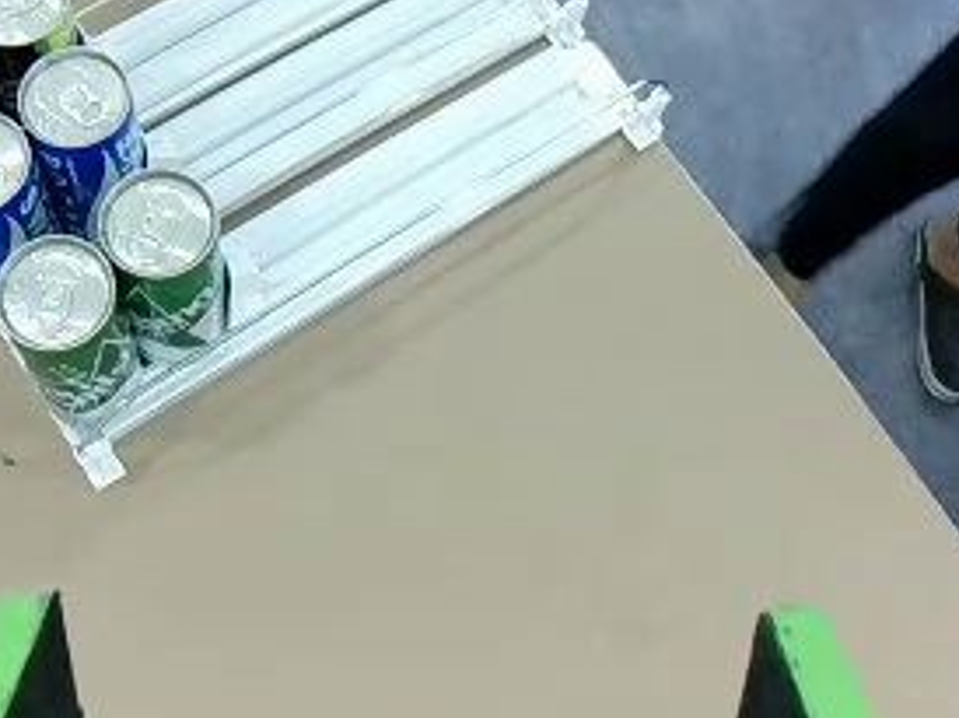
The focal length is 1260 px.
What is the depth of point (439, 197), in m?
0.70
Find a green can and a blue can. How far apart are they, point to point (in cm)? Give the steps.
Green can: pixel (64, 327), depth ≈ 51.3 cm
Blue can: pixel (75, 106), depth ≈ 54.7 cm
Difference in the image plane ≈ 9.7 cm
Depth difference = 54.7 - 51.3 = 3.4 cm
Total distance = √(difference in the image plane² + depth difference²) = √(9.7² + 3.4²) = 10.3 cm
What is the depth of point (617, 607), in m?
0.63
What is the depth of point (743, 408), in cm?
67.5
